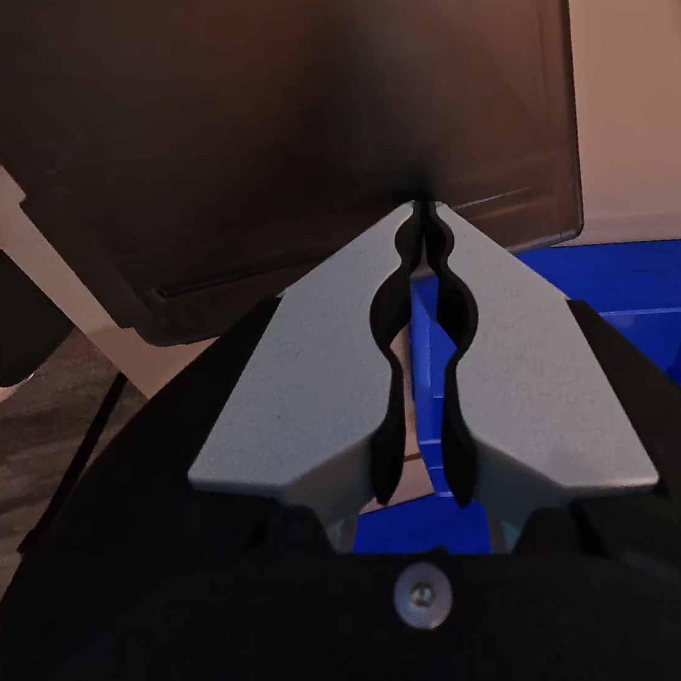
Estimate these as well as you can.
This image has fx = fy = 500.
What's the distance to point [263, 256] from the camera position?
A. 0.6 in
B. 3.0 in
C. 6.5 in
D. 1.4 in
C
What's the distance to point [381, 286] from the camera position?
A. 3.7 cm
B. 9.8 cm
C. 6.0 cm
B
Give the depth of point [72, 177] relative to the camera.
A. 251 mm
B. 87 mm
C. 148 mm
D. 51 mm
C
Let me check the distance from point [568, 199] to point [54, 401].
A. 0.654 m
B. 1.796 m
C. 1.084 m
B
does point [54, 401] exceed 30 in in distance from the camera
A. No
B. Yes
B
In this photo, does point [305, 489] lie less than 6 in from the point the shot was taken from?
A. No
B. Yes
B
